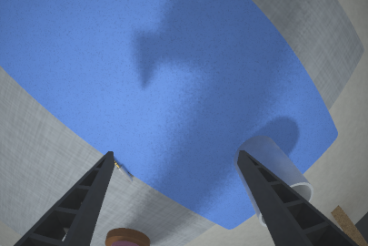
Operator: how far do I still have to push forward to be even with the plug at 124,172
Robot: ~9.6 centimetres.
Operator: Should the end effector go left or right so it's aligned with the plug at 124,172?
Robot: Left.
